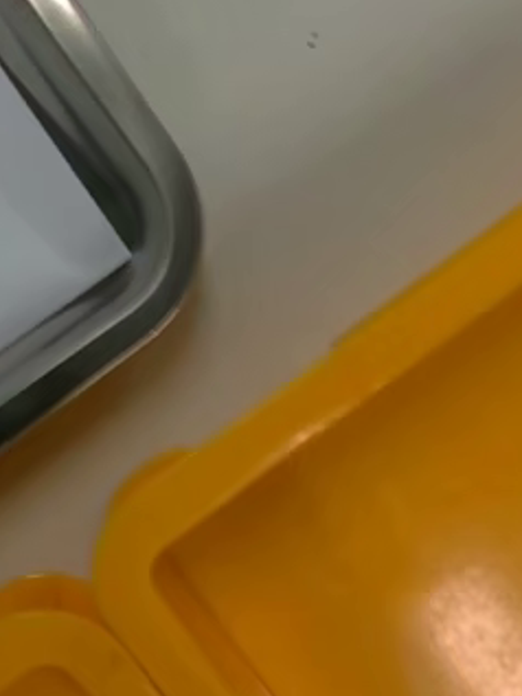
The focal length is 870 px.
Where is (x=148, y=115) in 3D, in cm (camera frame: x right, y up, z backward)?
(-3.2, 6.5, -25.2)

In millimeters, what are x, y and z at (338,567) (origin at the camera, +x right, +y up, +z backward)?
(27, -76, -296)

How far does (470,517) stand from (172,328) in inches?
4.94

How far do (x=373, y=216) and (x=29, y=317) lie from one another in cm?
11.9

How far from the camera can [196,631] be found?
0.790 ft

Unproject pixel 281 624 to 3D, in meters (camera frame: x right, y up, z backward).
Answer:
(0.007, -0.096, -0.292)

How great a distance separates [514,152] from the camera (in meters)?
0.312

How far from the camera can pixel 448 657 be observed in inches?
12.06

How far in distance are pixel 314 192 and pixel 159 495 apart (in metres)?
0.122

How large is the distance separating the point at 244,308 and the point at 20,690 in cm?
14.7

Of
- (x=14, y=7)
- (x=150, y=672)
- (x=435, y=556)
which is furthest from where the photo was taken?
(x=435, y=556)

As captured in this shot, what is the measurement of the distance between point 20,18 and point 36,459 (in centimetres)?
13.1

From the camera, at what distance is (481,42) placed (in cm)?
30.9

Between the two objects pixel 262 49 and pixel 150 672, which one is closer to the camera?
pixel 150 672

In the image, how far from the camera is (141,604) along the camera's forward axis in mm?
217

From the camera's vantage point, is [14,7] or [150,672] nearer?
[150,672]

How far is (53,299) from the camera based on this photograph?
27.6cm

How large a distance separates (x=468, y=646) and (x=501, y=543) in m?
0.040

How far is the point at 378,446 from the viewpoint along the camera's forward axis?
299 millimetres

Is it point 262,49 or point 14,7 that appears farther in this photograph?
point 262,49

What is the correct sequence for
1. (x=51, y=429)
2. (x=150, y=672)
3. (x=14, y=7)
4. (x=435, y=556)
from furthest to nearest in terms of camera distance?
(x=435, y=556) > (x=51, y=429) > (x=14, y=7) > (x=150, y=672)

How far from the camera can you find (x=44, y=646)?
0.211m

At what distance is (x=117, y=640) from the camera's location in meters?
0.215
